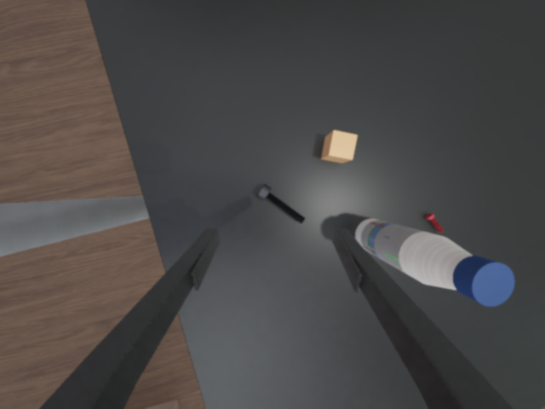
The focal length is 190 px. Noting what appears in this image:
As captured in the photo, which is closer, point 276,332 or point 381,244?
point 381,244

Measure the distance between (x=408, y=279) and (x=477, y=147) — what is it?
20.6 cm

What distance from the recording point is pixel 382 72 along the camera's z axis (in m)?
0.251

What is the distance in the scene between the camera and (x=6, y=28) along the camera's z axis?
0.987 m

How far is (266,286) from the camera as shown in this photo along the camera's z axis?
263mm

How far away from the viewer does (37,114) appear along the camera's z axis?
1027 mm

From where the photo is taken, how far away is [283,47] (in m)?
0.241

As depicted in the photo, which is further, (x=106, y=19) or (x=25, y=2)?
(x=25, y=2)

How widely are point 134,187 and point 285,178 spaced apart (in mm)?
1153

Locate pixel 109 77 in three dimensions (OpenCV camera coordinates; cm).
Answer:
(-19.5, -15.2, 23.1)

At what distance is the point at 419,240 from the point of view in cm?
16.9

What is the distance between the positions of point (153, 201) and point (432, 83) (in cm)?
39.4

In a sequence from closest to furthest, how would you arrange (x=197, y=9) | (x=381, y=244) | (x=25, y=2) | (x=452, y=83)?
(x=381, y=244), (x=197, y=9), (x=452, y=83), (x=25, y=2)

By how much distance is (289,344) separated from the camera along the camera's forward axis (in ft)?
0.893

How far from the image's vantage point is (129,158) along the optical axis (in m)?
1.074

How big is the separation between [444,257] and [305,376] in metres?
0.257

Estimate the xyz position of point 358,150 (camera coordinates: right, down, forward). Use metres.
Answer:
(0.115, -0.072, 0.257)

